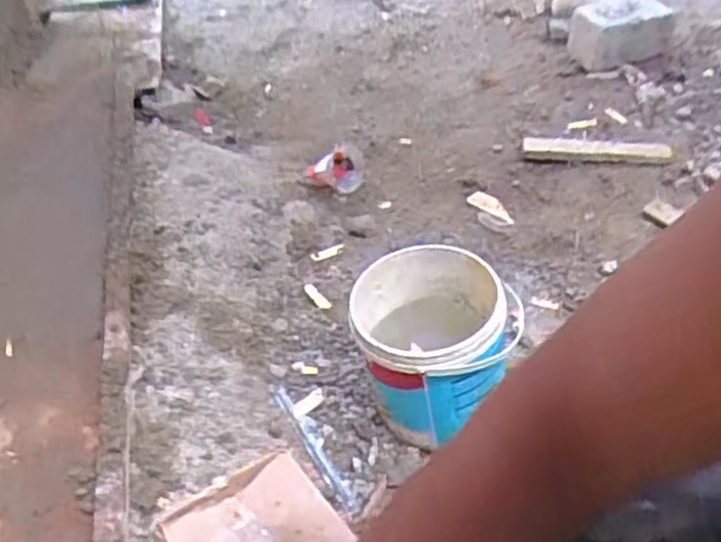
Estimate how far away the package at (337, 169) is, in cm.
127.7
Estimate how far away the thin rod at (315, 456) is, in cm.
88.5
